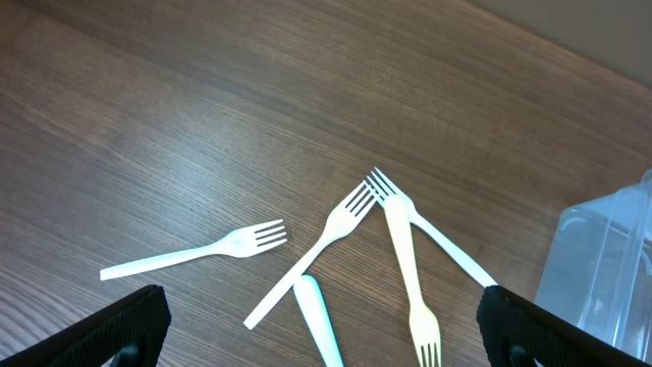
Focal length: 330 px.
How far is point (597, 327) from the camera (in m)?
0.241
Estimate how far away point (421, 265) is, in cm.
32.1
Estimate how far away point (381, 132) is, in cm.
35.9
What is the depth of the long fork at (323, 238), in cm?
31.2
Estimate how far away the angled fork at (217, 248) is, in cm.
29.0
